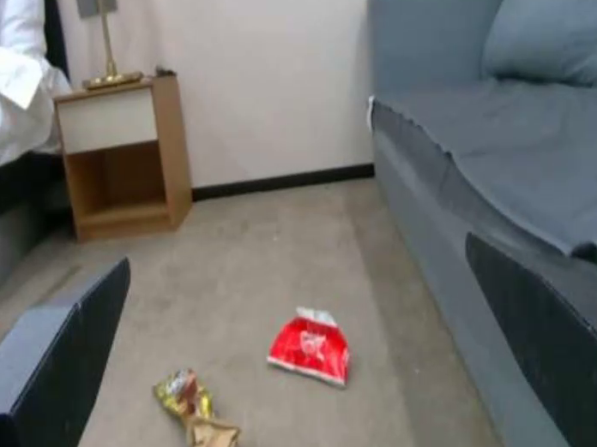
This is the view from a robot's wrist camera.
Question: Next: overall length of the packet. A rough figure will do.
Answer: 15 centimetres

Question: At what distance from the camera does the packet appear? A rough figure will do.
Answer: 81 centimetres

